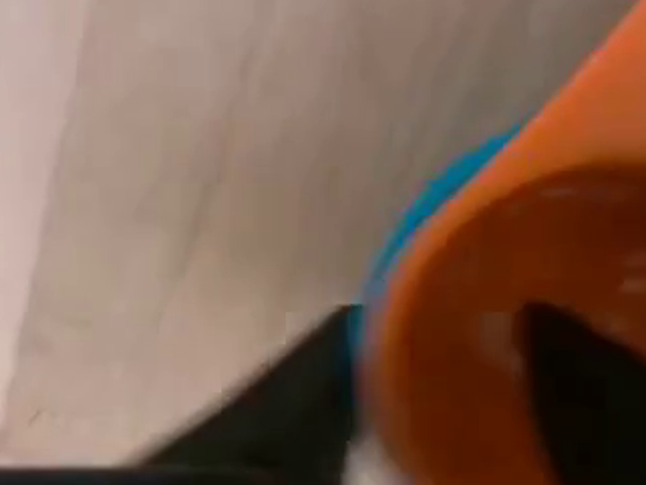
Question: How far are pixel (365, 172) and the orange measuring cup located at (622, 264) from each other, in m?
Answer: 0.045 meters.

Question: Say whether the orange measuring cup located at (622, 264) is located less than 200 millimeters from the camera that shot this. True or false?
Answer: True.

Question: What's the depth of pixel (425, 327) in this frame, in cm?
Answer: 10.3 centimeters.

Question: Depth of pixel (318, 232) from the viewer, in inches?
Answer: 4.3 inches.

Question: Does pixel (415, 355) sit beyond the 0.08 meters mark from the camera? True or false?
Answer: True.

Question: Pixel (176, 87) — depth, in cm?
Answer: 10.5 centimeters.

